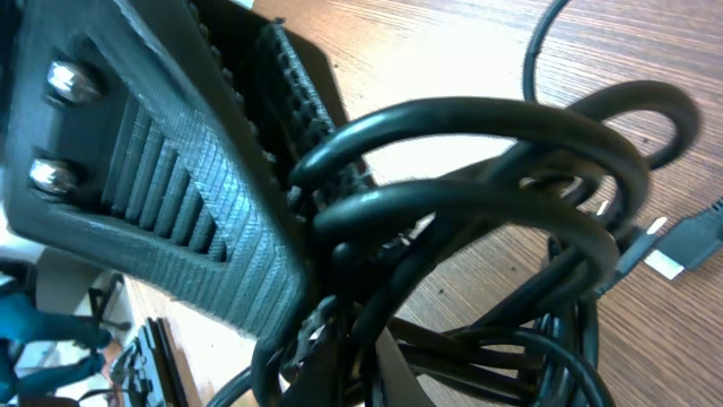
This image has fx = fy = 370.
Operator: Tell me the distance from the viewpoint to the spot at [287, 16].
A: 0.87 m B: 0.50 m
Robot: B
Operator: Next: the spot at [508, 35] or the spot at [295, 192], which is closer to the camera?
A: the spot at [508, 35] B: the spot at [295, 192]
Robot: B
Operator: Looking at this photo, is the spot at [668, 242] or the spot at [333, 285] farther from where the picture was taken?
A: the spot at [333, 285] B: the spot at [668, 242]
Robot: B
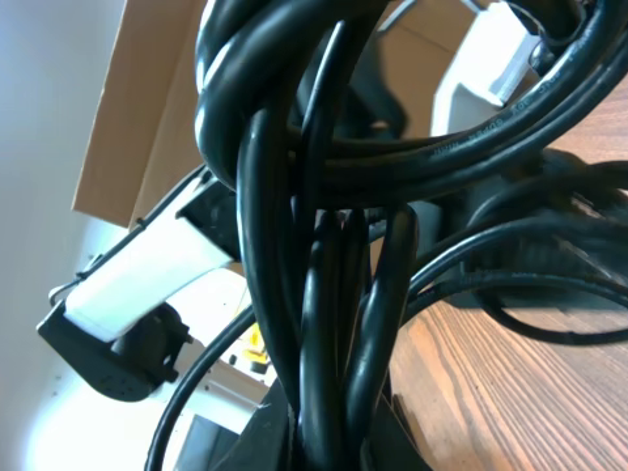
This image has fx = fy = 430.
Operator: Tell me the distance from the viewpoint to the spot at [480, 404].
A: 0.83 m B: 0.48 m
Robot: B
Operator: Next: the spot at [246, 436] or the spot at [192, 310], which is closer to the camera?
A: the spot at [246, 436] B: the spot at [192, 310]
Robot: A
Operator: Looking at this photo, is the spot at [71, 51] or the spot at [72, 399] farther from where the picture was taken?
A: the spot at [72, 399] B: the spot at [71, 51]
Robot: A
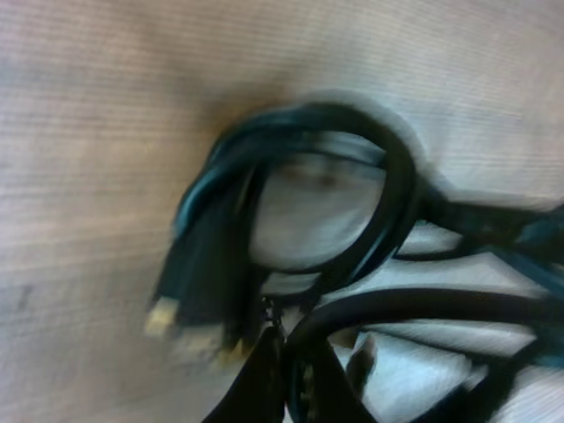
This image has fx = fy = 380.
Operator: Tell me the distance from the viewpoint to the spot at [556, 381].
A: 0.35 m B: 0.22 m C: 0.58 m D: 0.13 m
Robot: A
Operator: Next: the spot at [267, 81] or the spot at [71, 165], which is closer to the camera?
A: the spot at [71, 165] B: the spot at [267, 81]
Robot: A
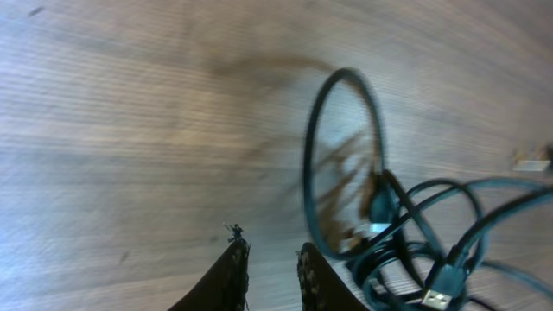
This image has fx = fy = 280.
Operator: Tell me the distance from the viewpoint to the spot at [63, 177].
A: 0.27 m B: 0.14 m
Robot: B
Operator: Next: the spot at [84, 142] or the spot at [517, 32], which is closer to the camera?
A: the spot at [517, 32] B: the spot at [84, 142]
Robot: B
